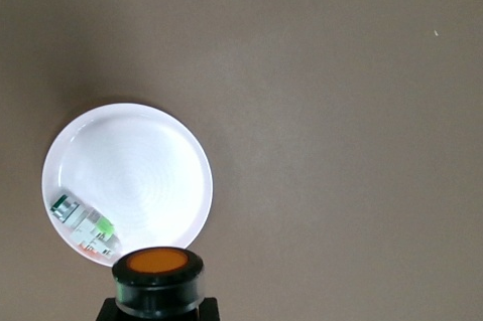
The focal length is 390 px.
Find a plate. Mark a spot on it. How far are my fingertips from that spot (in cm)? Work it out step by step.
Where the fingertips would meet: pixel (160, 318), depth ≈ 16.4 cm
Plate: pixel (154, 170), depth ≈ 43.3 cm
Ahead = object depth - fingertip depth = 43.3 - 16.4 = 26.9 cm
Right of the fingertips ≈ -2.3 cm
Down from the fingertips ≈ -6.7 cm
Total distance = √(ahead² + right² + down²) = √(26.9² + (-2.3)² + (-6.7)²) = 27.8 cm
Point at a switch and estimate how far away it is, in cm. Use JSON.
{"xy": [158, 282], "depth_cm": 13.1}
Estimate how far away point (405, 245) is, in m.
0.46
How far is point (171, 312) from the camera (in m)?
0.13
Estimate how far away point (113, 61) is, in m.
0.41
